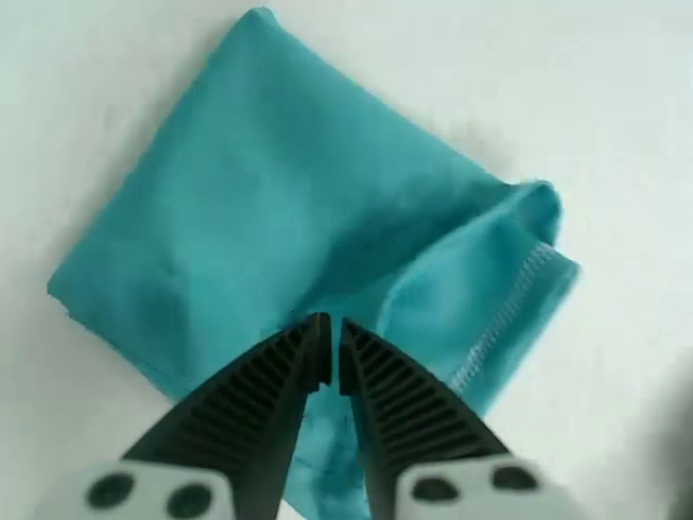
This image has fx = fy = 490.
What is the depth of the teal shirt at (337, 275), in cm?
20.4
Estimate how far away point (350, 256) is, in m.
0.20
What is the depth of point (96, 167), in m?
0.21
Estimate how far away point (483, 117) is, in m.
0.23
